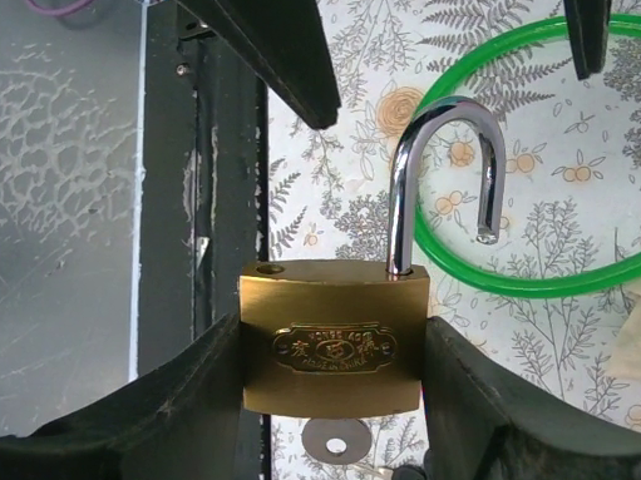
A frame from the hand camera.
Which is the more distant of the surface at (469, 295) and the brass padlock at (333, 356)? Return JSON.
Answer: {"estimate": "surface at (469, 295)"}
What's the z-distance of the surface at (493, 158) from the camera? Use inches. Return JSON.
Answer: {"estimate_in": 5.8}
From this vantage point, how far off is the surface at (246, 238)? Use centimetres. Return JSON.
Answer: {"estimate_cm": 44.0}
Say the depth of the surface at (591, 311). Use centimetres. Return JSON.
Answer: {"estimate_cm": 32.7}
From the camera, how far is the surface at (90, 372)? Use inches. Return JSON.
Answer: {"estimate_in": 18.8}
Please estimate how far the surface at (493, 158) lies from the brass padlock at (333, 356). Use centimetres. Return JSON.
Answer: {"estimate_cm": 6.9}
